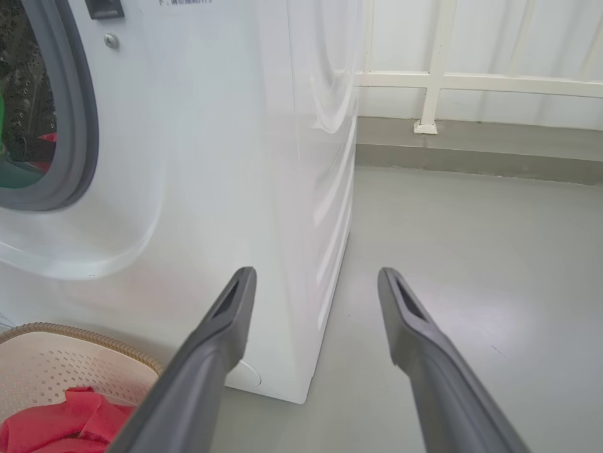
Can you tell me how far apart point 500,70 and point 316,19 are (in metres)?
0.86

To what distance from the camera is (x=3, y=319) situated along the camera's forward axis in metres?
0.49

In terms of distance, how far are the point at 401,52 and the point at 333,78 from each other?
0.68 meters

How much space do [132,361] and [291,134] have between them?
306 mm

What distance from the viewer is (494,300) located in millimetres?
533

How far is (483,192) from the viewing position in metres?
0.78

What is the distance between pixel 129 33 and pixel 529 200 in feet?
2.91

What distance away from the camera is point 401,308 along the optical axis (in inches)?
3.23

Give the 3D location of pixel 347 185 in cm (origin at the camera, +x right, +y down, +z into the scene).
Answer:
(7.5, -6.9, 51.3)

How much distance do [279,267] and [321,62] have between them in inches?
6.61

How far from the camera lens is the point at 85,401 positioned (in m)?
0.32

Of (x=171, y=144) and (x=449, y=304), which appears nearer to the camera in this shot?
(x=171, y=144)

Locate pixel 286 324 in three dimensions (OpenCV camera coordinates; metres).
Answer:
(-0.014, 0.086, 0.271)

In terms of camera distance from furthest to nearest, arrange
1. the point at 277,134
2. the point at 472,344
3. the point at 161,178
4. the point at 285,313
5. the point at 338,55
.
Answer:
the point at 472,344
the point at 338,55
the point at 285,313
the point at 161,178
the point at 277,134

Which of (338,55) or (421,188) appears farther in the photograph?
(421,188)

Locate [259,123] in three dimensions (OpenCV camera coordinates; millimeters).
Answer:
(-23, -54, 161)

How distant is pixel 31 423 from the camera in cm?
29.6

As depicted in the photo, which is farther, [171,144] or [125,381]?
[125,381]

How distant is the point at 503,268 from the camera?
0.59 metres

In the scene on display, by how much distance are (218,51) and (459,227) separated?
0.69 metres

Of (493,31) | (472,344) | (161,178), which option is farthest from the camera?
(493,31)

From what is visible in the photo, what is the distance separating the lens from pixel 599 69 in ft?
2.50

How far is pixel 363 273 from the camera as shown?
59.2 centimetres
